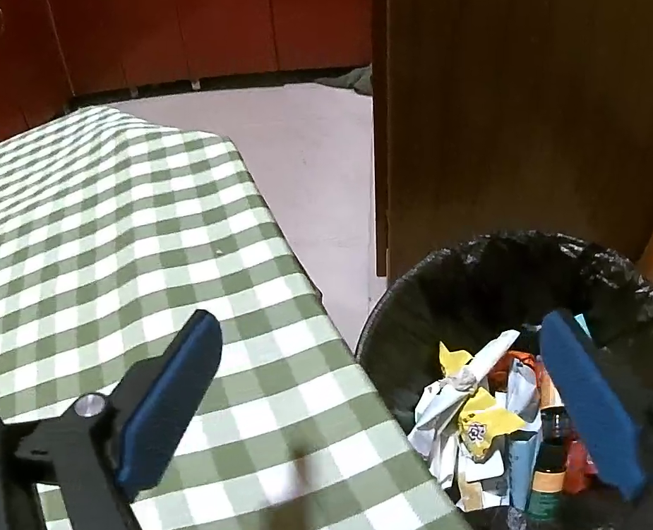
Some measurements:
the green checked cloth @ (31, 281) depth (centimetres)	23
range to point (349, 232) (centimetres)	111
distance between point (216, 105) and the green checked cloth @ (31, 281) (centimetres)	158
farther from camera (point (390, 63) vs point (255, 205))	point (390, 63)
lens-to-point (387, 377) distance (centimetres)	26
